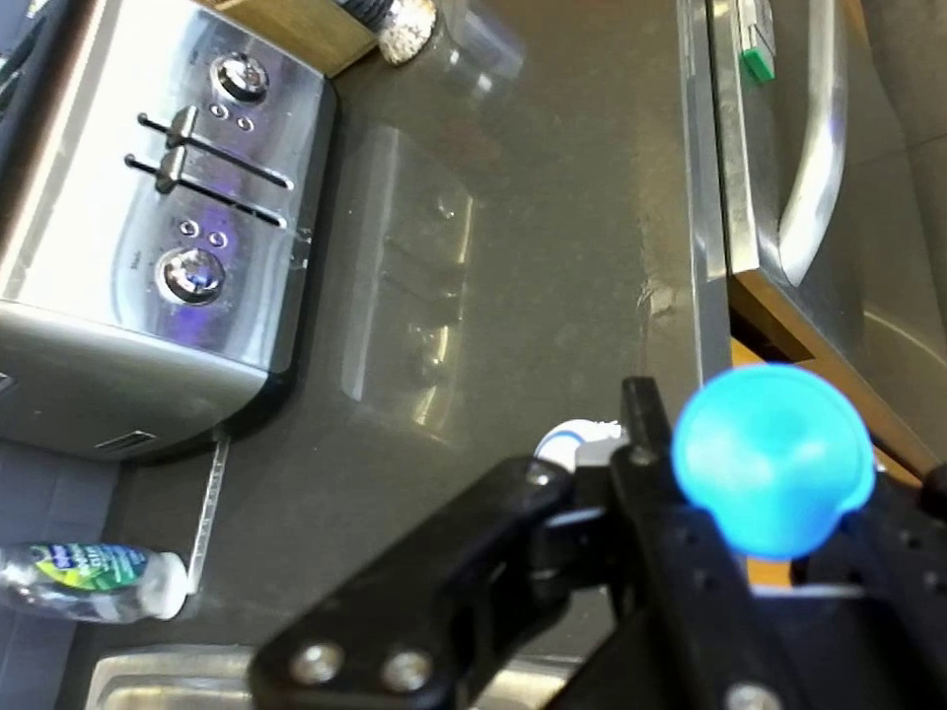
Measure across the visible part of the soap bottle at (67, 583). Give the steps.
Real size ≈ 5.0 cm
Edges: (67, 543), (67, 618)
Size in pixels = 618 − 543 = 75 px
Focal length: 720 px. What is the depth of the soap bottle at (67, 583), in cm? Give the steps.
Depth = focal length × real size / size in pixels = 720 × 5.0 / 75 = 48.0 cm
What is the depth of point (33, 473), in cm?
61.8
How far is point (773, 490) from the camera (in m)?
0.12
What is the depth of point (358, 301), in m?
0.52
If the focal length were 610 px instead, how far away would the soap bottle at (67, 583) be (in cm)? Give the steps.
Depth = focal length × real size / size in pixels = 610 × 5.0 / 75 = 40.7 cm
